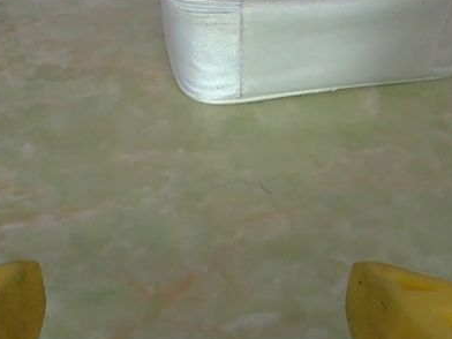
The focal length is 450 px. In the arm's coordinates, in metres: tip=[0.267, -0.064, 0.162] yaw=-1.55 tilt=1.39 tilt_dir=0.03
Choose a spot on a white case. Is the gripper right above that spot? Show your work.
White case: pixel (316, 0)
Where the gripper would land: below the picture
Error right in the picture ≈ 0.080 m
Error up in the picture ≈ 0.238 m
Picture right, in the arm's axes = (cos(yaw), sin(yaw)) = (cos(-1.55), sin(-1.55)) = (0.021, -1.000)
Picture up, in the arm's axes = (-sin(yaw), cos(yaw)) = (1.000, 0.021)
Move = error right × picture right + error up × picture up = 0.080 × (0.021, -1.000) + 0.238 × (1.000, 0.021) = (0.240, -0.075) m
Goal = tip + move = (0.267, -0.064) + (0.240, -0.075) = (0.507, -0.139) m
Distance to move = √(0.240² + (-0.075)²) = 0.251 m
Lined up (within 0.02 m)? 0.251 ≥ 0.02, so no
